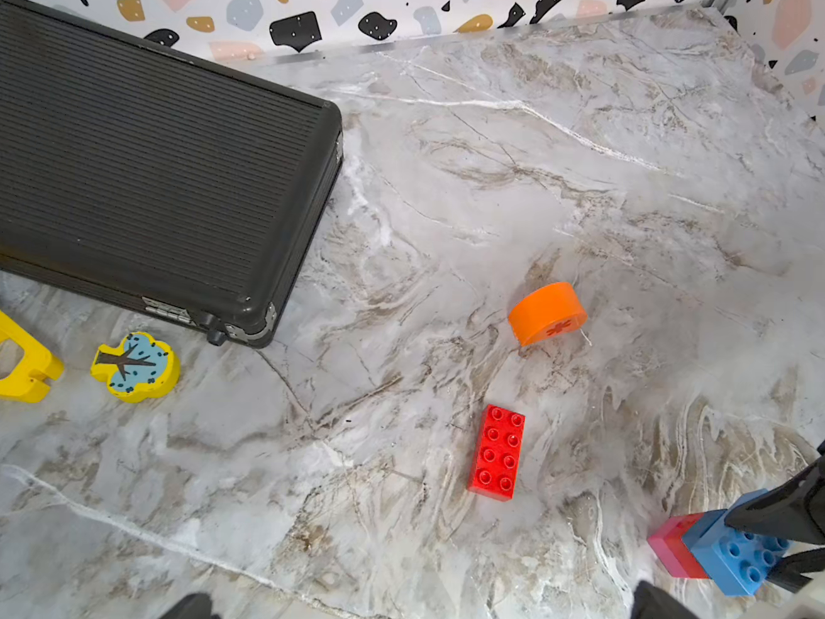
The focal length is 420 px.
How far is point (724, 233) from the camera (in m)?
0.478
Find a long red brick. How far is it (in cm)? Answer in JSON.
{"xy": [496, 453], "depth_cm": 32.5}
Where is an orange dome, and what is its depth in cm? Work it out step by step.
Location: (546, 312)
Edges: (512, 329), (578, 299)
Apparent size = √((578 − 512)² + (329 − 299)²) = 72 px
True size ≈ 6.0 cm
Depth = focal length × true size / apparent size = 420 × 6.0 / 72 = 35.0 cm
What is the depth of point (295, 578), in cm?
29.2
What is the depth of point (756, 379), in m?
0.411
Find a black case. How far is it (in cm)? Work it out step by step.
Location: (89, 150)
Edges: (45, 283), (129, 34)
Apparent size = √((129 − 45)² + (283 − 34)²) = 263 px
True size ≈ 20.8 cm
Depth = focal length × true size / apparent size = 420 × 20.8 / 263 = 33.2 cm
